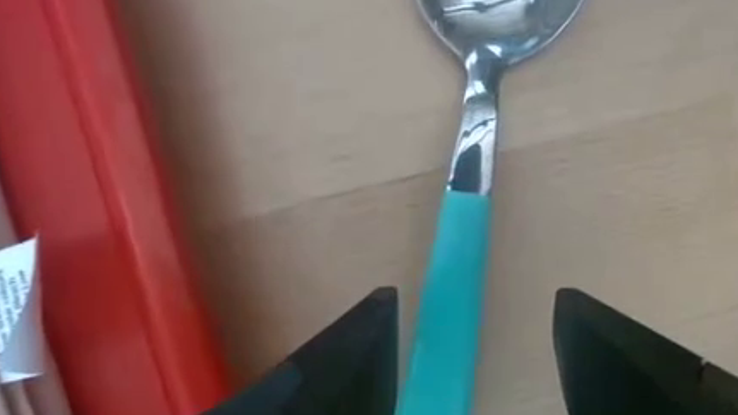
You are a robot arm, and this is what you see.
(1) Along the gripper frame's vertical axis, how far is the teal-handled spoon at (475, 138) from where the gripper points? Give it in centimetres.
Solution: up by 3.1
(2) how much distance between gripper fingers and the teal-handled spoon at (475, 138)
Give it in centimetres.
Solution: 3.8
